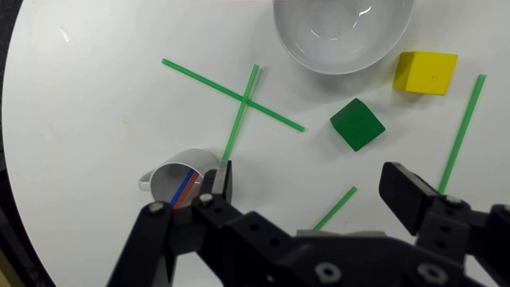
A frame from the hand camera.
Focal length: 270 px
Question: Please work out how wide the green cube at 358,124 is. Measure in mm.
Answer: 50mm.

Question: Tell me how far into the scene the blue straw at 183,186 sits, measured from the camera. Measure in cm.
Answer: 42.9cm.

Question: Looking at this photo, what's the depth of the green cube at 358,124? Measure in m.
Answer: 0.369m.

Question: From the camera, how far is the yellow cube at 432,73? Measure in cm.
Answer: 33.7cm.

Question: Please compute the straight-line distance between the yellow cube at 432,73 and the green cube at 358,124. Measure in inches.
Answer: 4.1in.

